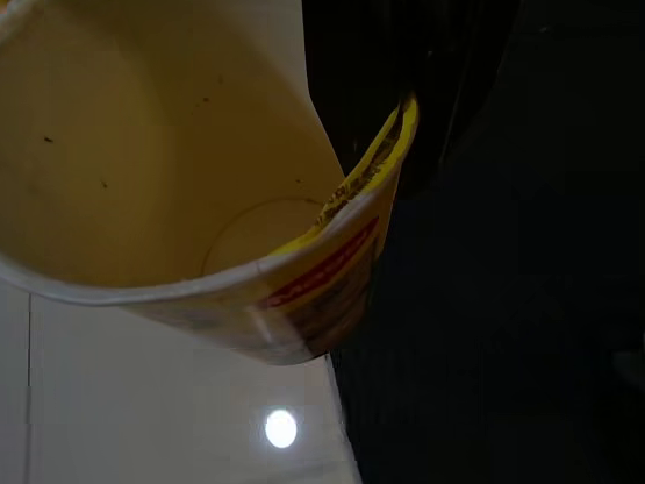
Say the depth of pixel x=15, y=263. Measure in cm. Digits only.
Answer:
6.5
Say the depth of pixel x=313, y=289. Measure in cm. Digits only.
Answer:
7.0
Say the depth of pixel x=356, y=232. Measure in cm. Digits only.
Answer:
6.3
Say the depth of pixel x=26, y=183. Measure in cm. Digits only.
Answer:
8.3
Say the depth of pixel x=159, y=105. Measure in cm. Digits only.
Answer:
11.6
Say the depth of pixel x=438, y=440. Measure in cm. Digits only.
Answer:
44.7
